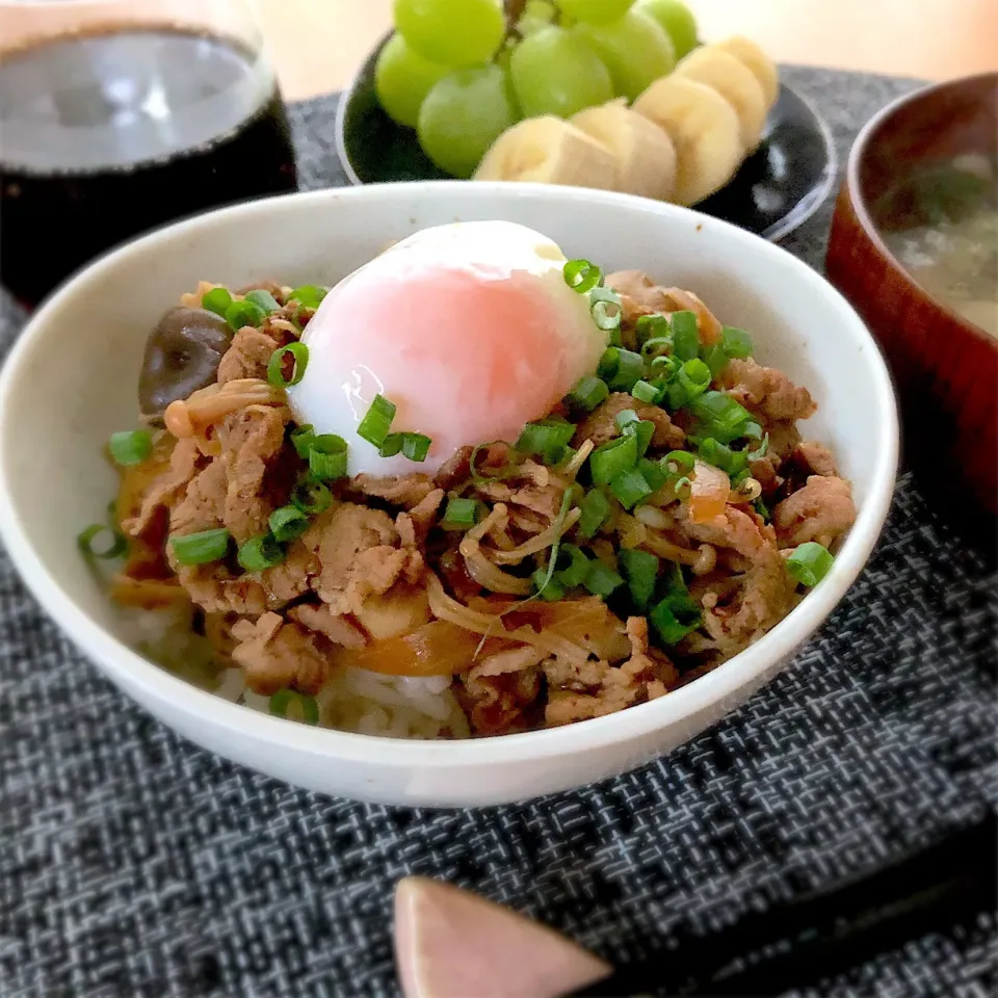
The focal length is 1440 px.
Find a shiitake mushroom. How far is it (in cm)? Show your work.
Location: (181, 358)
Endpoints: (141, 412), (213, 312)
Span in the image = √((213 - 141)² + (412 - 312)²) = 123 px
Actual span ≈ 2.4 cm
Depth = focal length · actual span / span in the image = 1440 · 2.4 / 123 = 28.1 cm
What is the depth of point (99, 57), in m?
0.34
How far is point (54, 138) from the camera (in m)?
0.33
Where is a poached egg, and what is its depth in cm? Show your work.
Location: (447, 343)
Endpoints: (291, 402), (587, 296)
Span in the image = √((587 - 291)² + (402 - 296)²) = 314 px
Actual span ≈ 5.9 cm
Depth = focal length · actual span / span in the image = 1440 · 5.9 / 314 = 27.1 cm
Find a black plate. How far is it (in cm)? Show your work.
Location: (739, 204)
Endpoints: (336, 133), (831, 175)
Span in the image = √((831 - 336)² + (175 - 133)²) = 497 px
Actual span ≈ 12.9 cm
Depth = focal length · actual span / span in the image = 1440 · 12.9 / 497 = 37.4 cm
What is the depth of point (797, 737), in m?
0.27
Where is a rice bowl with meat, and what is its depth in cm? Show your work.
Location: (461, 493)
Endpoints: (81, 540), (845, 482)
Span in the image = √((845 - 81)² + (540 - 482)²) = 766 px
Actual span ≈ 14.1 cm
Depth = focal length · actual span / span in the image = 1440 · 14.1 / 766 = 26.5 cm
